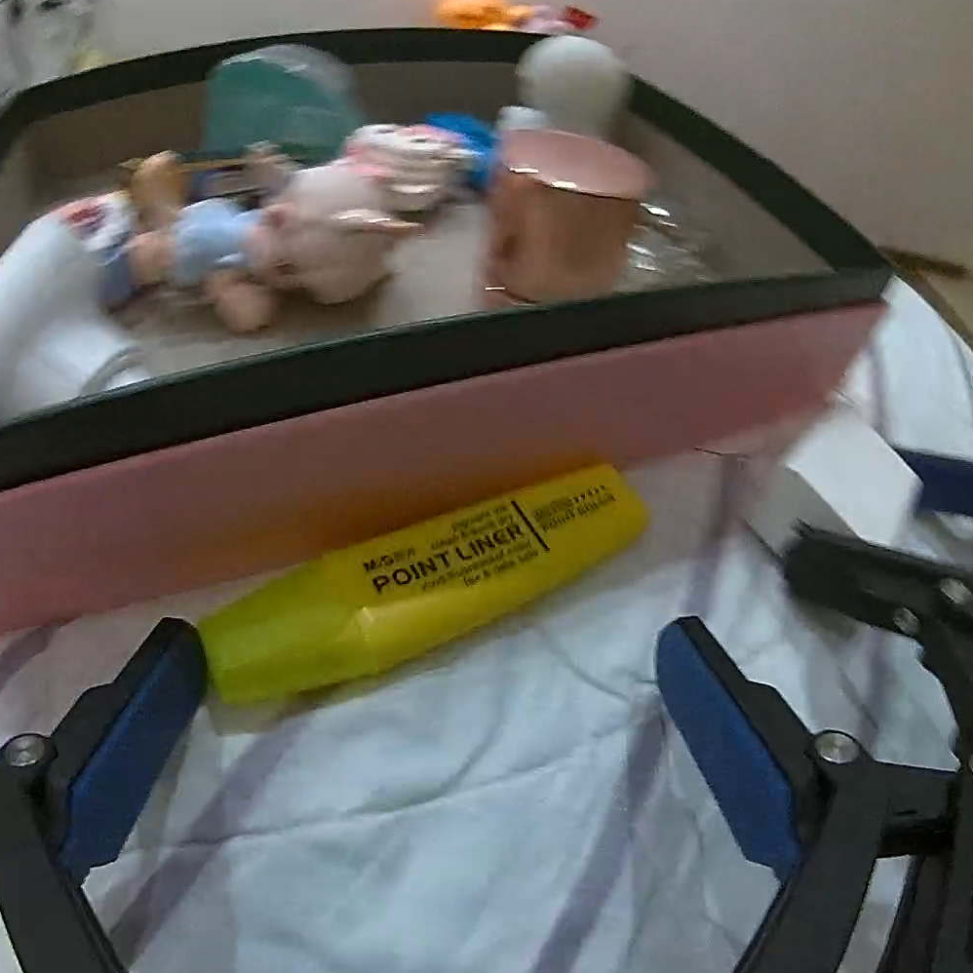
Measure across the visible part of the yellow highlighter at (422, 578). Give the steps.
Physical size ≈ 2.4 cm
Endpoints: (406, 528), (444, 642)
Size in the image = √((444 - 406)² + (642 - 528)²) = 120 px
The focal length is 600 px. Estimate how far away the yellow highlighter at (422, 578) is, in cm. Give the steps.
Distance from the camera = focal length × physical size / size in the image = 600 × 2.4 / 120 = 12.0 cm
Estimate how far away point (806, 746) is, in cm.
6.7
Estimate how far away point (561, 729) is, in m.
0.110
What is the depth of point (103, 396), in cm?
8.0
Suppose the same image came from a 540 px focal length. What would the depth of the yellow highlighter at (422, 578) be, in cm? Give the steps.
Distance from the camera = focal length × physical size / size in the image = 540 × 2.4 / 120 = 10.8 cm
